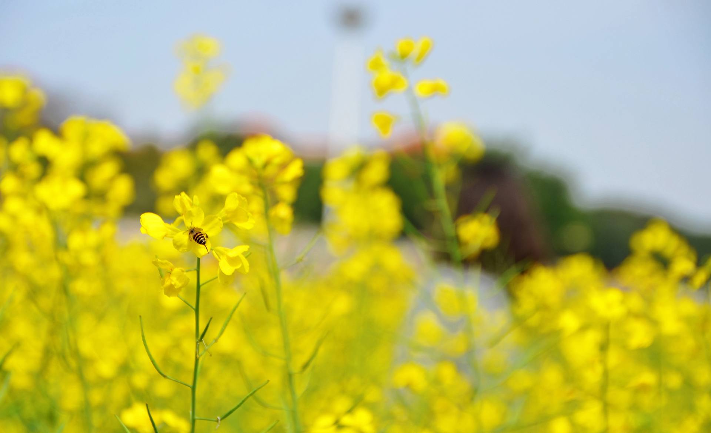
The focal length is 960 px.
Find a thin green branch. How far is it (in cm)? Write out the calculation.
Pixel: (281, 314)
Opposite edges: (261, 181), (298, 431)
Size in the image = sqrt((298 - 261)**2 + (431 - 181)**2) = 253 px
Physical size ~ 13.0 cm
Depth = focal length * physical size / size in the image = 960 * 13.0 / 253 = 49.3 cm
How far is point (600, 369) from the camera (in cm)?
58.7
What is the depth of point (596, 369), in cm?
58.1
